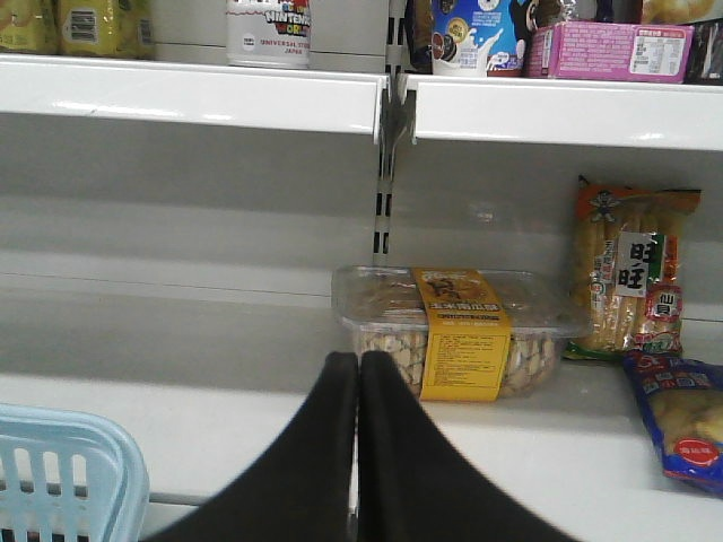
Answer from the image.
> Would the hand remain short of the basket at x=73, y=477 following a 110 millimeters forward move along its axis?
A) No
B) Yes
B) Yes
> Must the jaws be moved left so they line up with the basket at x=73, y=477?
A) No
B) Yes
B) Yes
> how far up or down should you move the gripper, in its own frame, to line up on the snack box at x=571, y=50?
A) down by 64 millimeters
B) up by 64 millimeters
B) up by 64 millimeters
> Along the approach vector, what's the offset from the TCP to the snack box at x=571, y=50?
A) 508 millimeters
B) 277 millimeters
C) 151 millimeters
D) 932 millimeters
B) 277 millimeters
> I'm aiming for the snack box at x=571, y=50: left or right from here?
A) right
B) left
A) right
